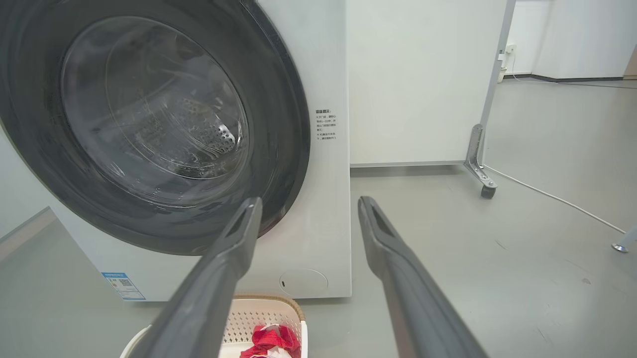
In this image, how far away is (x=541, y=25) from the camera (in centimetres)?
238.1

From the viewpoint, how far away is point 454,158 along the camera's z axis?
108.0 cm

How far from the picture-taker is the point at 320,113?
0.374 metres

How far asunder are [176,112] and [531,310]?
2.909 feet

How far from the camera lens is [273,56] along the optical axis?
1.065ft

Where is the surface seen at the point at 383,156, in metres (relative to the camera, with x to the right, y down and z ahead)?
(0.293, -0.186, 1.109)

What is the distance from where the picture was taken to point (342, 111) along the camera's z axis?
0.372 meters

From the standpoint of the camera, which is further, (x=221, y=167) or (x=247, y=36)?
(x=221, y=167)

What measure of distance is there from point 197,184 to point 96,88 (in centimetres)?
22.0

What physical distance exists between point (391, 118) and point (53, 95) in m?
0.983

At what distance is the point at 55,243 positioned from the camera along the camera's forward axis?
38.01 inches

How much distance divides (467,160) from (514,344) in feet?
2.564

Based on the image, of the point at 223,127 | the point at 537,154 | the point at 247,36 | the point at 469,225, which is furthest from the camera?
the point at 537,154

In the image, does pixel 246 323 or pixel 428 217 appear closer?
pixel 246 323

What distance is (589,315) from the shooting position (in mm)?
541

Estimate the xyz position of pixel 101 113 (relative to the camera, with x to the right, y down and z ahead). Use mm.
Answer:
(-379, -147, 413)

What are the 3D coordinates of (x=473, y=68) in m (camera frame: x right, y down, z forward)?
(0.564, -0.474, 0.883)

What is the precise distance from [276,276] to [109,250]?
1.233 feet

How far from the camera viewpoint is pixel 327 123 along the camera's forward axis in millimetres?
382

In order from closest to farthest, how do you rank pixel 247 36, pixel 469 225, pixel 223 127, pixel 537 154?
pixel 247 36, pixel 223 127, pixel 469 225, pixel 537 154

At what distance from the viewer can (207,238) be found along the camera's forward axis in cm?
46.5

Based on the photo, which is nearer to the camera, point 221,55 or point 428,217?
point 221,55

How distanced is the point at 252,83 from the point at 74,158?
35.8cm
